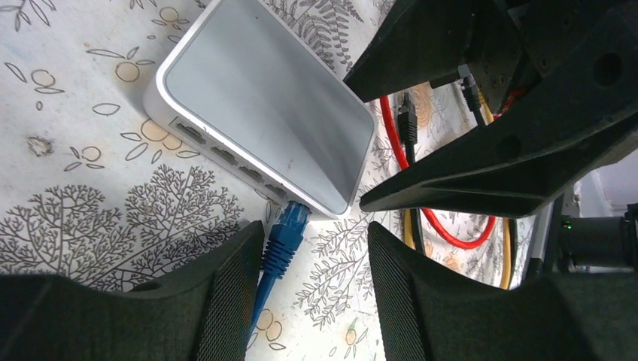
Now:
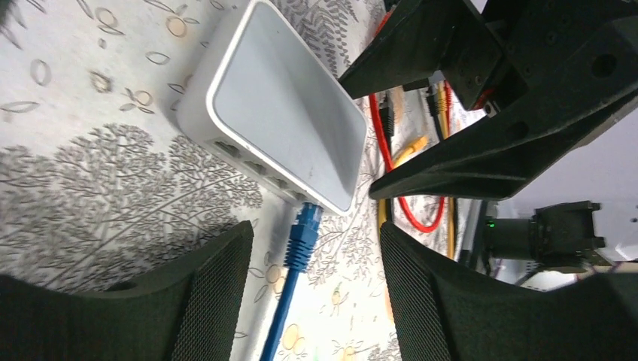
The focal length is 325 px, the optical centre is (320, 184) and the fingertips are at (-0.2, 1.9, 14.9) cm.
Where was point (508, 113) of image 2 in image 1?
[500, 124]
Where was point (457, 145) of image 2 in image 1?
[443, 161]
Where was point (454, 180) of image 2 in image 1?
[456, 196]
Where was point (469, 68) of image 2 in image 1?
[493, 64]
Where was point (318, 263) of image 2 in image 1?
[324, 300]
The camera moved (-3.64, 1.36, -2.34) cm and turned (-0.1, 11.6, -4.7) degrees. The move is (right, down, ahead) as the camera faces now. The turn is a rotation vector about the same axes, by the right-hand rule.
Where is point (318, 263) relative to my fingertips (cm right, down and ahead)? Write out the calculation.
Match in image 1: (324, 300)
Lens distortion: small
Corrected for the turn = (324, 300) rotated by (0.1, -11.6, 4.7) degrees = (248, 299)
Disparity in x = 248 - 318 = -70 px
Pixels from centre = 248 - 320 = -72 px
Depth = (focal length * move right - pixels from centre * move ahead) / disparity = (325 * (-3.64) - (-72) * (-2.34)) / (-70) = (-1183 - 168.48) / (-70) = -1351.48 / (-70) = 19.3 cm
Right of the camera = (x - centre x) * depth / focal length = (318 - 320) * 19.3 / 325 = -0.1 cm
Down from the camera = (y - centre y) * depth / focal length = (263 - 184) * 19.3 / 325 = 4.7 cm
From the fingertips = (right, down, depth) - fingertips = (-0.1, 4.7, 19.3) - (-0.2, 1.9, 14.9) = (0.1, 2.8, 4.4) cm
Would the fingertips close on that exact spot? no
